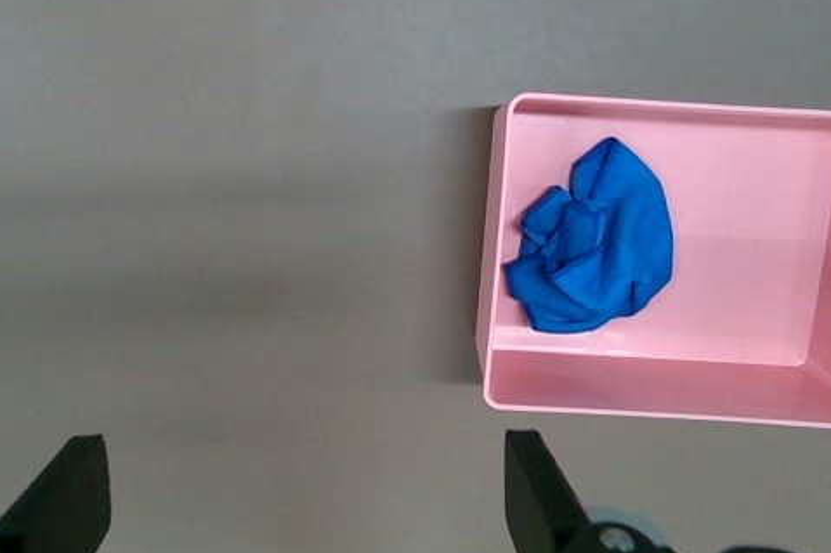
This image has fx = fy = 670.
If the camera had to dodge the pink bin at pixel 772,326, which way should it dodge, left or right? Left
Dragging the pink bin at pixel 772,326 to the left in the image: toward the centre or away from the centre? Toward the centre
